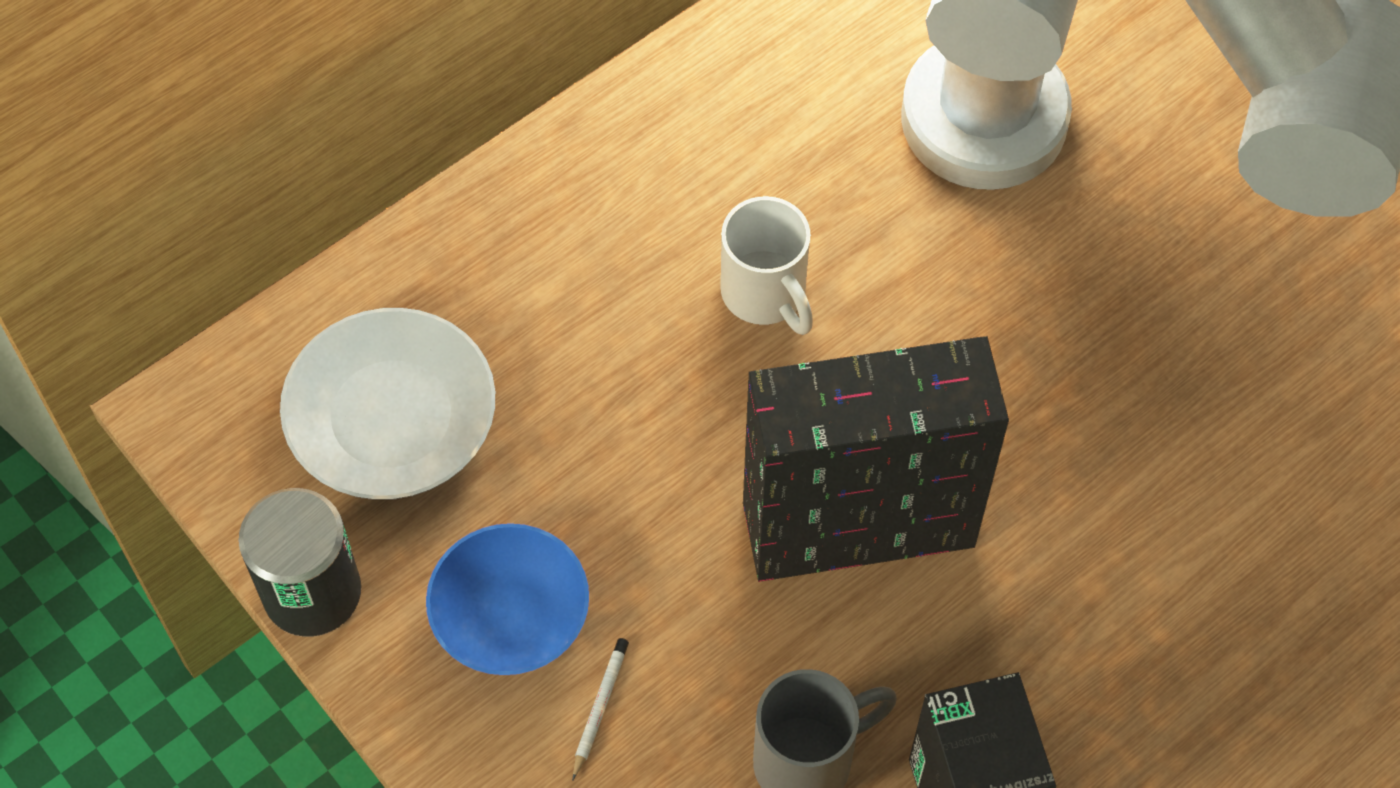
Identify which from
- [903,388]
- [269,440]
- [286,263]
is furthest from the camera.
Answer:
[286,263]

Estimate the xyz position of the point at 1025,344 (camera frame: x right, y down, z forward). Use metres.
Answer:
(0.257, -0.039, 1.865)

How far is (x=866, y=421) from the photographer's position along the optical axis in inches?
62.61

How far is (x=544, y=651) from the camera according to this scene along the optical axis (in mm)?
1733

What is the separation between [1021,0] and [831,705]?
0.53 metres

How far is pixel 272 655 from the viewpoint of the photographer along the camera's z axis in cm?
264.9

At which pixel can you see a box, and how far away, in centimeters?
(871,457), 160.8 centimeters

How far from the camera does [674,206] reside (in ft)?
6.31

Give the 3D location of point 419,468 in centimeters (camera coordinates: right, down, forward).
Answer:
(-21.4, 5.7, 180.5)

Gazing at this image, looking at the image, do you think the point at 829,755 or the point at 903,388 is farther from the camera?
the point at 829,755

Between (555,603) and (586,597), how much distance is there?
3.7cm

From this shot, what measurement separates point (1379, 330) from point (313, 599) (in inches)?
33.76

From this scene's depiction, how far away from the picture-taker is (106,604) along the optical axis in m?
2.68

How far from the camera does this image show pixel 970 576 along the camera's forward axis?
1774mm

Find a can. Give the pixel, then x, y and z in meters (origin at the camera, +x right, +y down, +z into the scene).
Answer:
(300,562), at (-0.280, 0.118, 1.659)

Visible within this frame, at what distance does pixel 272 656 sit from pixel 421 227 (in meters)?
0.89

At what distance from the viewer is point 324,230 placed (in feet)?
6.99

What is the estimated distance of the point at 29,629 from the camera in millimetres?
2662

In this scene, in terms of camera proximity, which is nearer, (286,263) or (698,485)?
(698,485)
